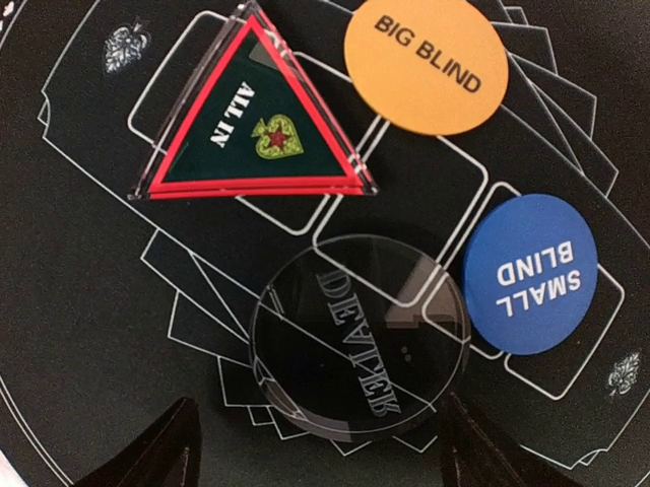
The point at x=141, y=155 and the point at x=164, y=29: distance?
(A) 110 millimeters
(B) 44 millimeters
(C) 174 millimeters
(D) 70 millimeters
(B) 44 millimeters
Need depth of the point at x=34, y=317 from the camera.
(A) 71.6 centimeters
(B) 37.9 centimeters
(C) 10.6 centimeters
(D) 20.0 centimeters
(C) 10.6 centimeters
